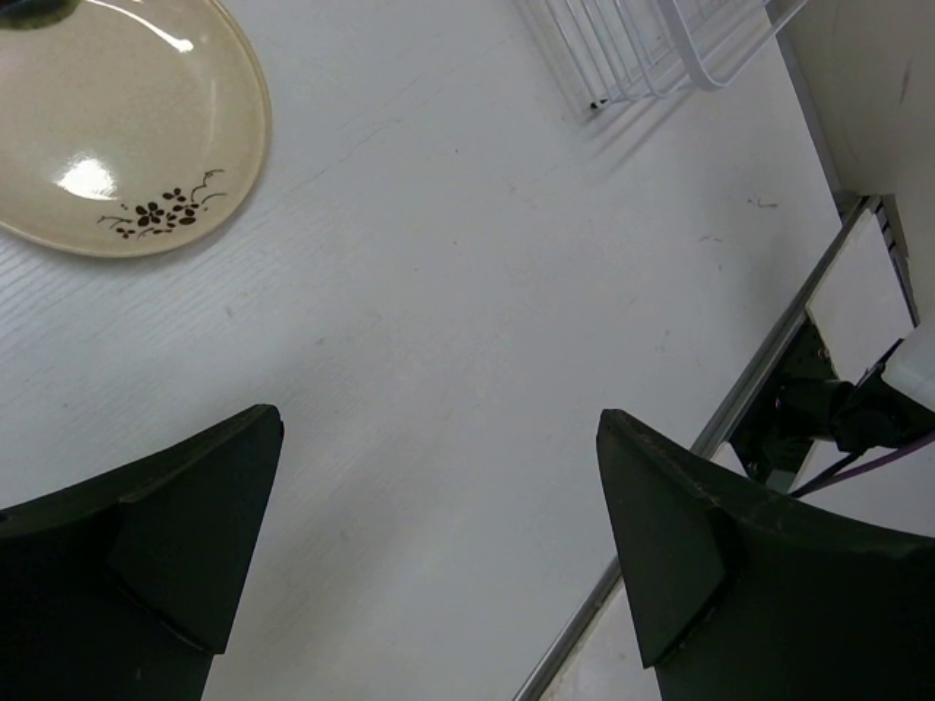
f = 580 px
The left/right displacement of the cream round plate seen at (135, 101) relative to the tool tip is 160 mm to the left.
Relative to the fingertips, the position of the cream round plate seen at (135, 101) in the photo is higher.
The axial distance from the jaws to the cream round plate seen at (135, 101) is 201 mm.
